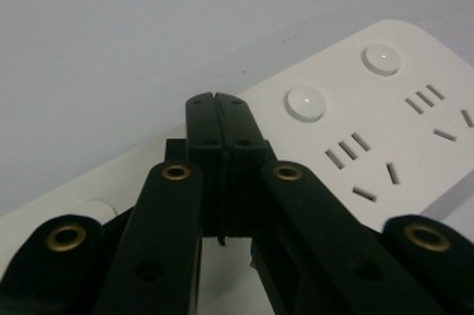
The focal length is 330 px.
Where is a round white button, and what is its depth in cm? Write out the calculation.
Position in the image: (305, 101)
Edges: (284, 103), (325, 103)
Size in pixels = 325 - 284 = 41 px
Real size ≈ 1.6 cm
Depth = focal length × real size / size in pixels = 330 × 1.6 / 41 = 12.9 cm
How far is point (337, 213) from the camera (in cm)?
6.1
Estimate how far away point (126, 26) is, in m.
0.184
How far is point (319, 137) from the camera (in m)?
0.117
